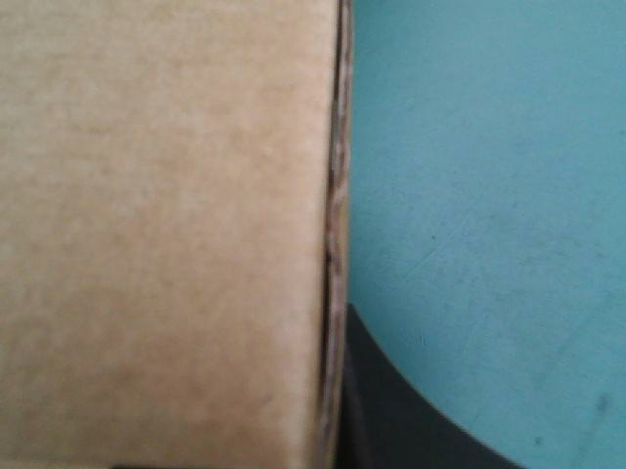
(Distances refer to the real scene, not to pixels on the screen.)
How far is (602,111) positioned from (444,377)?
174 mm

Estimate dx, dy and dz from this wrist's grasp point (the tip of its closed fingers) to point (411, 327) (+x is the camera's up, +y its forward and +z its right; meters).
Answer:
(-0.033, 0.149, 0.054)

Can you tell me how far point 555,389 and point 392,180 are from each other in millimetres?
141

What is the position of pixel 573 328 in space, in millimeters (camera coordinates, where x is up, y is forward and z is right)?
(-63, 261, 140)

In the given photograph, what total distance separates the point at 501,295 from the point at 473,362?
0.129ft

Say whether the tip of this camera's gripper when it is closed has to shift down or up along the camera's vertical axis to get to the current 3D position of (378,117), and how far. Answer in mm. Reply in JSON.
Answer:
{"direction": "up", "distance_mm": 89}

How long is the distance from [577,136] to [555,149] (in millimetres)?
15

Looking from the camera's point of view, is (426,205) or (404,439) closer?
(404,439)

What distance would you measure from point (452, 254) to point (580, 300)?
0.070 m

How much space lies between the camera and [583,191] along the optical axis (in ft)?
0.890

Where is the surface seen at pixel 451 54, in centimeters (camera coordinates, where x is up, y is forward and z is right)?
(9.6, 29.4, 8.4)

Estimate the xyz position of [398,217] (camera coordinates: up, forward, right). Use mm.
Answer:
(-3, 282, 50)

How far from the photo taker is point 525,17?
29.2cm

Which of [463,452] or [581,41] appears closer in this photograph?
[463,452]

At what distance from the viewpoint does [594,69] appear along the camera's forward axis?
0.281 meters

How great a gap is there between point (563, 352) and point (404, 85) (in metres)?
0.174

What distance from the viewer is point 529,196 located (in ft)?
0.901

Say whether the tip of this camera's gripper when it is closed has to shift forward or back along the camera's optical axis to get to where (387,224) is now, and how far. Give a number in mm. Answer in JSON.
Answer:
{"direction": "forward", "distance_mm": 160}

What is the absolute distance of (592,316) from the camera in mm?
261

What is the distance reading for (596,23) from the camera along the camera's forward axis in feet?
0.938

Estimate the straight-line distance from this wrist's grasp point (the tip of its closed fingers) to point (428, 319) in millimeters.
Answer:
164

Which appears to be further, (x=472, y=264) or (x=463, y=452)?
(x=472, y=264)

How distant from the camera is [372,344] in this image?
0.097m

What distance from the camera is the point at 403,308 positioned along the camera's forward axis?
0.896 ft

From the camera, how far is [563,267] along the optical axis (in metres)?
0.266
